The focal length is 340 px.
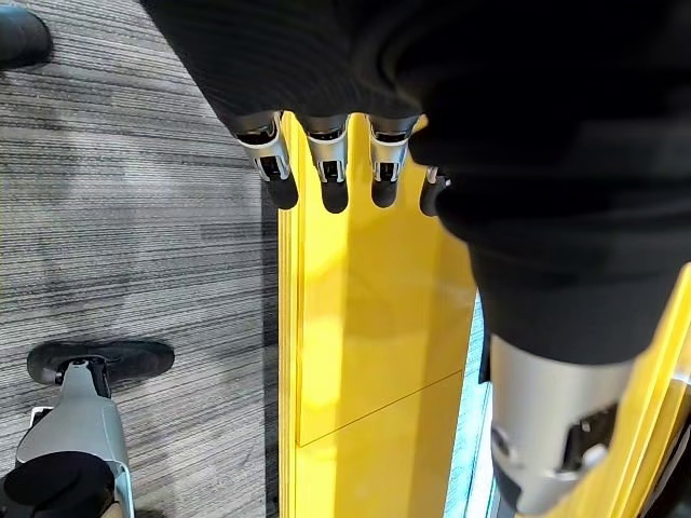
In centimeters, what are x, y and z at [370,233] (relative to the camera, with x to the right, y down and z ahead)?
(2.6, -6.6, 49.8)

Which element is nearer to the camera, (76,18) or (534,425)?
(534,425)

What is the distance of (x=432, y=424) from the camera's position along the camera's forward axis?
0.717 m

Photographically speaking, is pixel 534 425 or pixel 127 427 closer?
pixel 534 425

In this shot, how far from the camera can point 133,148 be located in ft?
1.660

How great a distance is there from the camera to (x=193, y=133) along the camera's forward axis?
540 millimetres

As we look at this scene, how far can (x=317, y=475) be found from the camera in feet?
1.785

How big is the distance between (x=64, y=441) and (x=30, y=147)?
15.44 inches

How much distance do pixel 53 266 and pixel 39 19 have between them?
32.0 centimetres

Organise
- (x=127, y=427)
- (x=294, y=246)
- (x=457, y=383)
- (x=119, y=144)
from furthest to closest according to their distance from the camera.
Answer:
(x=457, y=383) > (x=127, y=427) > (x=119, y=144) > (x=294, y=246)

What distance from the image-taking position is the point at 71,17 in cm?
44.4

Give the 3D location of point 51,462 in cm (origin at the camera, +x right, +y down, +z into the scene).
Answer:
(-24.7, 15.1, 27.5)

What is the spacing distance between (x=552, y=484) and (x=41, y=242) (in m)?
0.633

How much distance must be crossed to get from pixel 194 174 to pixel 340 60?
568 millimetres

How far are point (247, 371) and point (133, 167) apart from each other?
407mm

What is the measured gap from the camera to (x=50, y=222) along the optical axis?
1.559 feet

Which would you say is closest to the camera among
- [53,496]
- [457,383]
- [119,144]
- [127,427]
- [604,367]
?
[604,367]

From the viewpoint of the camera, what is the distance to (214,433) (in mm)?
659

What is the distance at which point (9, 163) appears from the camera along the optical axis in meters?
0.442

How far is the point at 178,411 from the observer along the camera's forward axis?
612 millimetres

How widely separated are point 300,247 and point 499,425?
0.377 m

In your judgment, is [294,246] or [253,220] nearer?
[294,246]

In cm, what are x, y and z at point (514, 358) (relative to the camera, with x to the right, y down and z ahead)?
(3.0, 1.5, 6.4)
